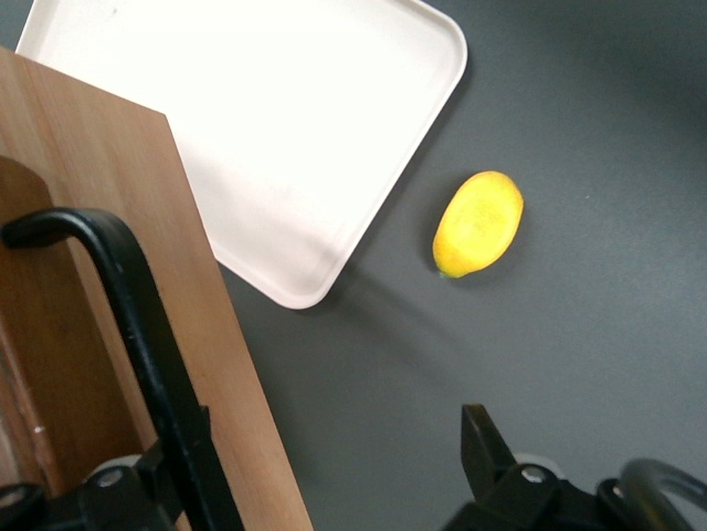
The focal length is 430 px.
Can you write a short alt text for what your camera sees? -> A lemon, a white tray and a wooden object with a black handle on a grey surface, with black gripper parts at the edge.
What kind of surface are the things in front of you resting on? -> They are resting on a plain, dark grey surface.
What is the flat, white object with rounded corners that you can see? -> A white tray
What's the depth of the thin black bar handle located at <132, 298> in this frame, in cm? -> 10.6 centimetres.
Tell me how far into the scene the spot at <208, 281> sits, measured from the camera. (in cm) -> 20.5 centimetres.
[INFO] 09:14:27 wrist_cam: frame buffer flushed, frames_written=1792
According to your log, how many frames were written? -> 1792 frames
